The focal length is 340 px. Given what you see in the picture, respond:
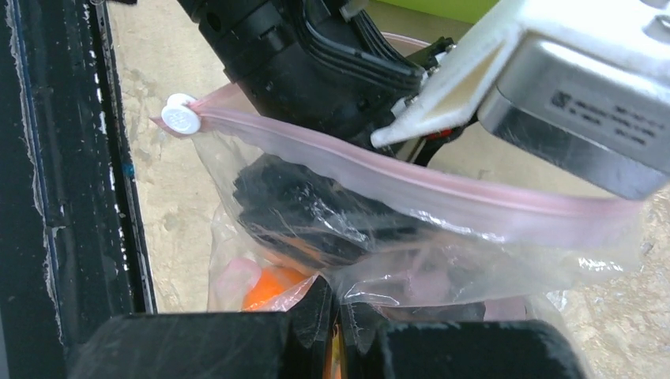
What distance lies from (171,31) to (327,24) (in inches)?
8.67

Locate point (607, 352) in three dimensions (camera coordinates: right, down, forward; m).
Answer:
(0.173, 0.103, 0.220)

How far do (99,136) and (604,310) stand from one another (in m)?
0.388

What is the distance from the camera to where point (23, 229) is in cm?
27.2

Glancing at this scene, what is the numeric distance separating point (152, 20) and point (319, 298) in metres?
0.279

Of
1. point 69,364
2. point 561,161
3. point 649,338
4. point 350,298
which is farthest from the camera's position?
point 69,364

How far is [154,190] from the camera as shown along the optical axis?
267 mm

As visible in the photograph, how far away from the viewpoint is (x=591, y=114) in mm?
63

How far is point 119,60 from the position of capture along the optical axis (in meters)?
0.275

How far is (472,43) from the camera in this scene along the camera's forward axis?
0.078 m

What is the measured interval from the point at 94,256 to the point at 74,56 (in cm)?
16.3

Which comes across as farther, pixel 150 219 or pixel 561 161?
pixel 150 219

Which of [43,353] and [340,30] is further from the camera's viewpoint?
[43,353]

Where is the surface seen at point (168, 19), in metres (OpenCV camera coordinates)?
(-0.137, -0.139, 0.270)

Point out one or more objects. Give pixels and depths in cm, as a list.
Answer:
- pink zip strip [442, 189]: 9.7 cm

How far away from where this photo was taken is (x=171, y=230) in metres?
0.264

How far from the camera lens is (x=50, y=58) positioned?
0.278 meters

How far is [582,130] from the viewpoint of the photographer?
65mm
